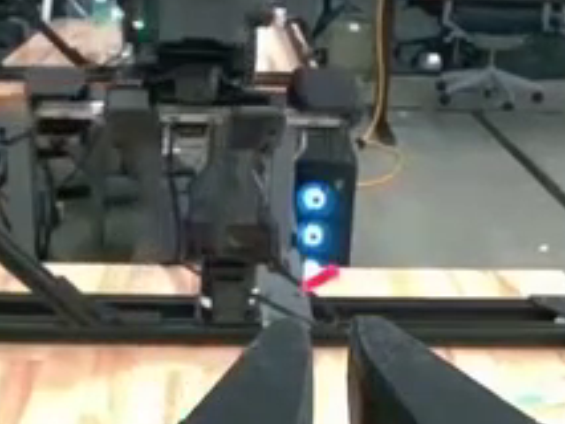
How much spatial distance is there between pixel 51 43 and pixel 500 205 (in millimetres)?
2030

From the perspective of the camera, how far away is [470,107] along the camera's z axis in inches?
190.04

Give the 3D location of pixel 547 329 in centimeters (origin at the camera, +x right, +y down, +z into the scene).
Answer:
(26.3, 11.7, 86.7)

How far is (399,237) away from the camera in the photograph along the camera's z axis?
3077 mm

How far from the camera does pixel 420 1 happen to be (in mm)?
3960

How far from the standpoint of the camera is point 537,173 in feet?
12.590

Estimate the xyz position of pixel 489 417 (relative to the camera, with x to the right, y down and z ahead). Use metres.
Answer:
(0.019, 0.019, 0.079)

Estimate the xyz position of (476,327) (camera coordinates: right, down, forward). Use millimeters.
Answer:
(192, 115, 870)

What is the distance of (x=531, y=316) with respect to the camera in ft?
2.928

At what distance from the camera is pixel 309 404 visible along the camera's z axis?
3.30 inches

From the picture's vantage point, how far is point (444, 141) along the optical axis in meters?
4.228

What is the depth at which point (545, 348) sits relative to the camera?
33.89 inches

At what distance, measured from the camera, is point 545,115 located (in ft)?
15.722

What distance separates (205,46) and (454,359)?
48.3 cm
